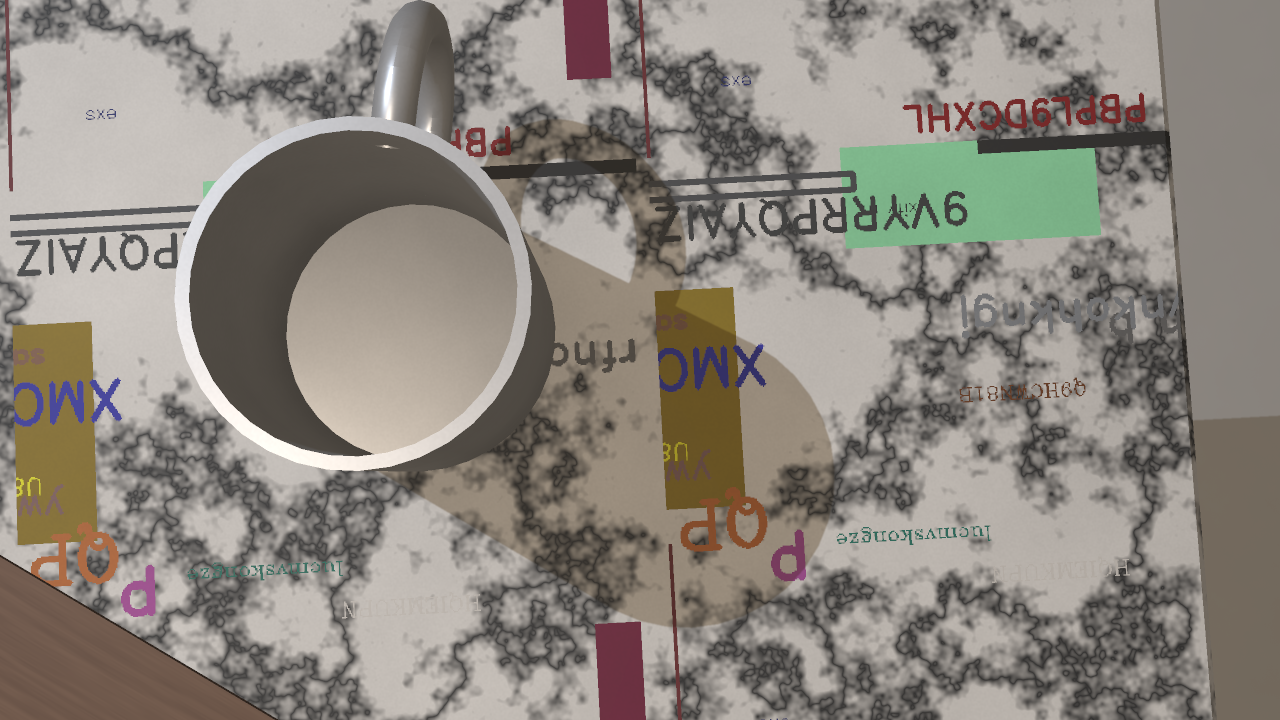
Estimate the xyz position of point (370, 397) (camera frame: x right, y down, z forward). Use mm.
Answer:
(-71, 10, 403)

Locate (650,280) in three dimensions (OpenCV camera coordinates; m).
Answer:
(0.003, -0.021, 0.409)

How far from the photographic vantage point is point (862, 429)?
1.333ft

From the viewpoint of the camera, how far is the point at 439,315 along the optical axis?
40.4 cm

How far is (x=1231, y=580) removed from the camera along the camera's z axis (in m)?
1.308

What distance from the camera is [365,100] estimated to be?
413mm

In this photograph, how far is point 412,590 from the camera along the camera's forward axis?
0.403m

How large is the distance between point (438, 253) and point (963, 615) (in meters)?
0.170

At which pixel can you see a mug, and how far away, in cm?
(367,282), 40.5 cm

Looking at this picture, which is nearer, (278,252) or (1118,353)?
(278,252)

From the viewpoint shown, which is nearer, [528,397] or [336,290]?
[528,397]

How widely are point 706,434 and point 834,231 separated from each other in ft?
0.213

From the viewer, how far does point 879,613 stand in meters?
0.403

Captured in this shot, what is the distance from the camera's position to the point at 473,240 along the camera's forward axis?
0.406 m

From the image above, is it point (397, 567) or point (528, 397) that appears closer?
point (528, 397)

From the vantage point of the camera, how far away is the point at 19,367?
1.336 ft

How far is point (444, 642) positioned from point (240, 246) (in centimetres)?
12.2

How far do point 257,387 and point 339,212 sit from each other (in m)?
0.059
